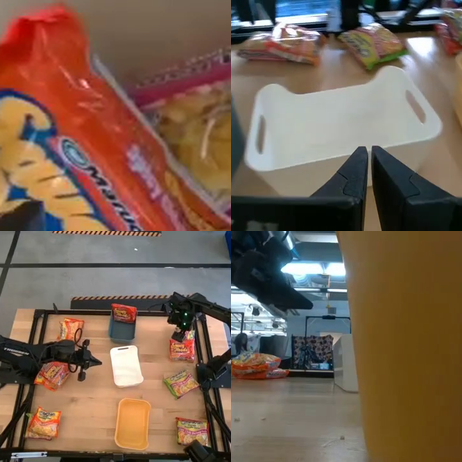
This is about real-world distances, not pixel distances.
Please determine how far apart the spot at (139, 4) and the spot at (121, 101) are. Write numbers in words.
=> two inches
Please determine how far apart the spot at (197, 44) and the spot at (179, 101) are. Write numbers in words.
=> one inch
The spot at (175, 156) vs the spot at (65, 159): is the first one farther from the camera? Reply YES or NO.
=> YES
what is distance of the spot at (197, 44) to the camera
Write numbers in words.
=> seven inches
